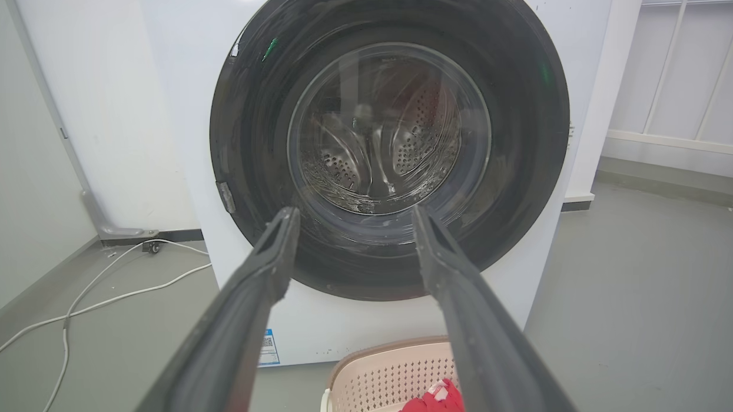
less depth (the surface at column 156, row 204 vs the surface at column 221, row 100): The surface at column 221, row 100
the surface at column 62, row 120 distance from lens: 89.6 cm
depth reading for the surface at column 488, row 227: 47.0 cm
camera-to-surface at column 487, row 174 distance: 45.4 cm
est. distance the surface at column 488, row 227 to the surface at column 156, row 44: 53.6 cm
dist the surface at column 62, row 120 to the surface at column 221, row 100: 100.4 cm
